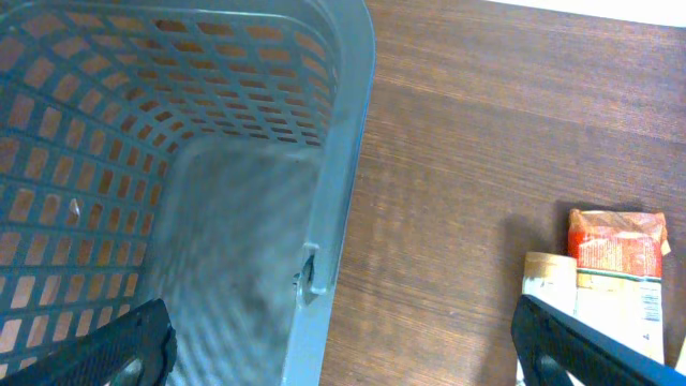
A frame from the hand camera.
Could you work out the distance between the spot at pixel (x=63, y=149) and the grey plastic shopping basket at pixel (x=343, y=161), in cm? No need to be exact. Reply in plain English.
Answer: As the crow flies, the spot at pixel (x=63, y=149) to the grey plastic shopping basket at pixel (x=343, y=161) is 28 cm.
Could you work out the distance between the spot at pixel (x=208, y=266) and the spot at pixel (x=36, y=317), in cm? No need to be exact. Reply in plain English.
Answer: As the crow flies, the spot at pixel (x=208, y=266) to the spot at pixel (x=36, y=317) is 15 cm.
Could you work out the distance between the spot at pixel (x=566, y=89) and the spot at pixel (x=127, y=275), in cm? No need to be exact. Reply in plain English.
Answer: As the crow flies, the spot at pixel (x=566, y=89) to the spot at pixel (x=127, y=275) is 57 cm.
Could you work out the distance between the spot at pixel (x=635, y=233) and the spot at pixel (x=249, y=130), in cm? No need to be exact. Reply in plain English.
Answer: As the crow flies, the spot at pixel (x=635, y=233) to the spot at pixel (x=249, y=130) is 43 cm.
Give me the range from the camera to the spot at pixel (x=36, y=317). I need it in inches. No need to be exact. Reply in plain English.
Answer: Seen from the camera, the spot at pixel (x=36, y=317) lies at a depth of 12 in.
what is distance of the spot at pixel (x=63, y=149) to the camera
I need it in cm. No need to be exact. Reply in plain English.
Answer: Looking through the camera, the spot at pixel (x=63, y=149) is about 29 cm away.
